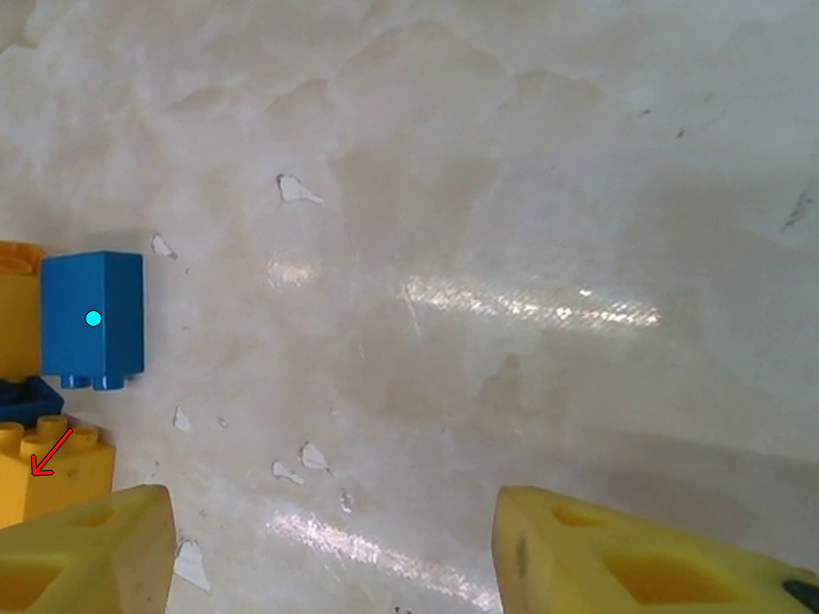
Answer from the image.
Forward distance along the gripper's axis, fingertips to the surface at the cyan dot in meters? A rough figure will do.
The surface at the cyan dot: 0.10 meters.

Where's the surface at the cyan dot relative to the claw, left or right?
Confirmed: left.

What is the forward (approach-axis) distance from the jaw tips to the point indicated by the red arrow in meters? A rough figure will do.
0.07 meters from the fingertips.

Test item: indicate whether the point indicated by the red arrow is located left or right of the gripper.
Should be left.

